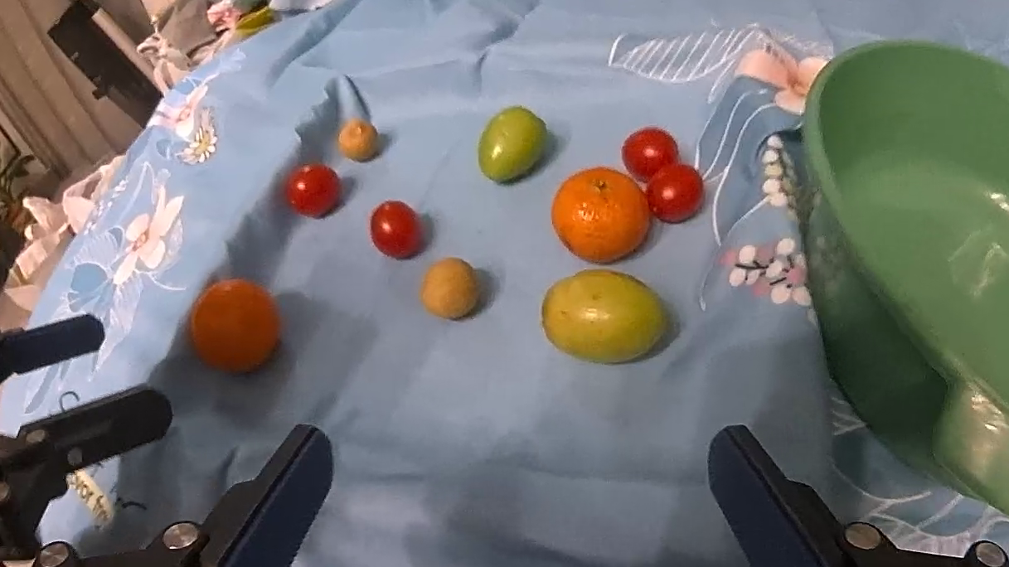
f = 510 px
Cutting a strip off one side of this photo to lose the smaller orange near (235, 320) but keep the yellow-green fruit near (599, 316), which side should I cut, right or left?
Answer: left
With y measured upward from the image's bottom edge, which of the green tomato near (512, 144) or the yellow-green fruit near (599, 316) comes first when sorting by y descending?
Answer: the green tomato
Would it be wrong to say the smaller orange near (235, 320) is in the right half of the picture?
Answer: yes
